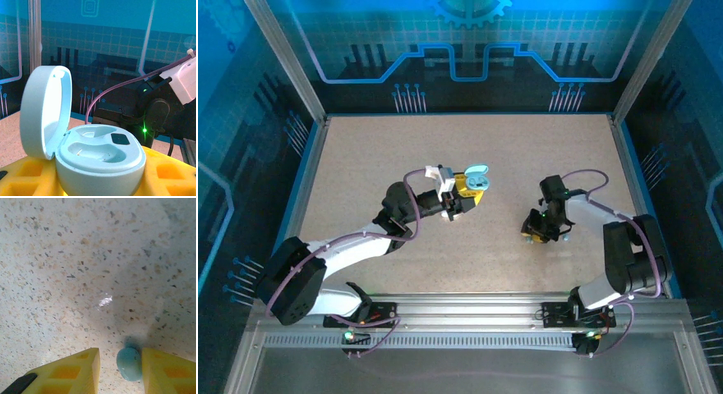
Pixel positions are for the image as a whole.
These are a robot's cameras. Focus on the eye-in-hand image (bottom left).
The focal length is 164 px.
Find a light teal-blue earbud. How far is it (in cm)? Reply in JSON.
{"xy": [129, 364], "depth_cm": 9.1}
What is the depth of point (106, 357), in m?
0.12
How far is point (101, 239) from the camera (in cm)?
7.4
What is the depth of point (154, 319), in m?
0.09
